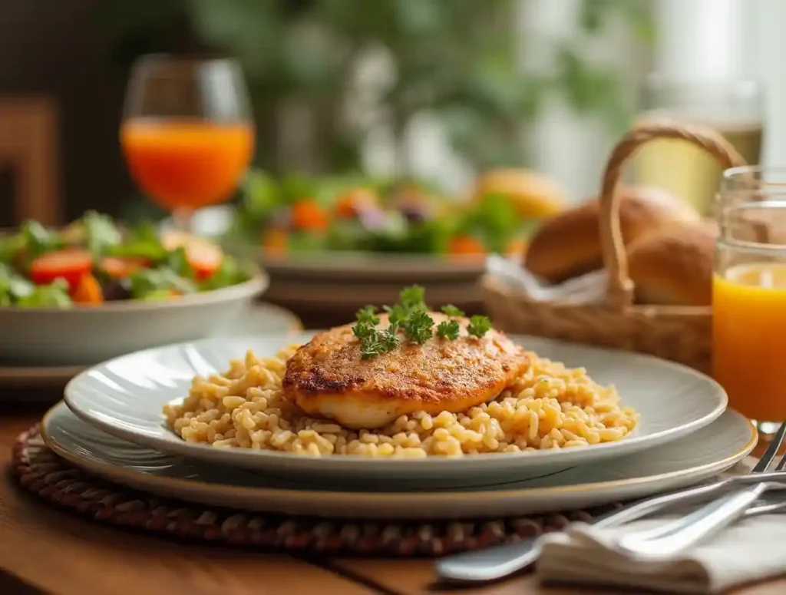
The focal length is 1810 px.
From the viewpoint of this photo, the woven placemat is 72.8 centimeters away.
The crusty bread roll located at 583,232 is at a depth of 108.8 centimeters.
Based on the photo, the length of the breaded chicken cutlet is estimated at 10.5 centimeters.
